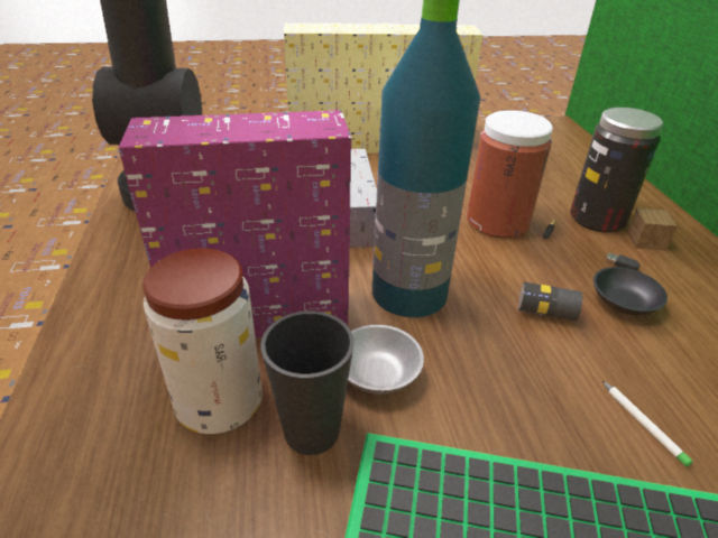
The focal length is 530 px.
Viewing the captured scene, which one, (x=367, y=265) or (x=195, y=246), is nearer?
(x=195, y=246)

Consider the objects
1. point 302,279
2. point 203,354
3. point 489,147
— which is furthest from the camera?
point 489,147

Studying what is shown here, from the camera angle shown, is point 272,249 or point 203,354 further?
point 272,249

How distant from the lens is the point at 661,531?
1.256ft

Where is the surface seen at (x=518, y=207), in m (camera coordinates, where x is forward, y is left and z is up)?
(0.678, -0.204, 0.078)

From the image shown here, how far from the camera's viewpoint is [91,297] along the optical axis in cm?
59.5

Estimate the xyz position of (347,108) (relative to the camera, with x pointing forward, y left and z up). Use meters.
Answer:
(0.858, 0.019, 0.260)

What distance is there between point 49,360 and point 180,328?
0.231 m

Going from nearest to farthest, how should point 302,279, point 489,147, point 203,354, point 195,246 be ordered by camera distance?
1. point 203,354
2. point 195,246
3. point 302,279
4. point 489,147

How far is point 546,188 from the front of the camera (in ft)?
2.704

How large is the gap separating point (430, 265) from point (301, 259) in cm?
13.3

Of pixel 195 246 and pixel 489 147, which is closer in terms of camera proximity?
pixel 195 246

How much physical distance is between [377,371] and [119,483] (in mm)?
238

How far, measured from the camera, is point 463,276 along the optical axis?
0.643 metres

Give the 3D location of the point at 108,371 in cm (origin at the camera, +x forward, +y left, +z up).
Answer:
(51.1, 24.1, -9.9)

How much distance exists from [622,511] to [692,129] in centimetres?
59.1

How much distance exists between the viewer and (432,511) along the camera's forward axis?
1.281 ft

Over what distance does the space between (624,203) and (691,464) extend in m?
0.359

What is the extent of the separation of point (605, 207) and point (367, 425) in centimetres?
45.0

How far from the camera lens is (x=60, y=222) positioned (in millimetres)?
2307

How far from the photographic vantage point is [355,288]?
619 millimetres

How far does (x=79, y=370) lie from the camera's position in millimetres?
511

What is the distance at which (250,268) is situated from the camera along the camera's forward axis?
0.497m
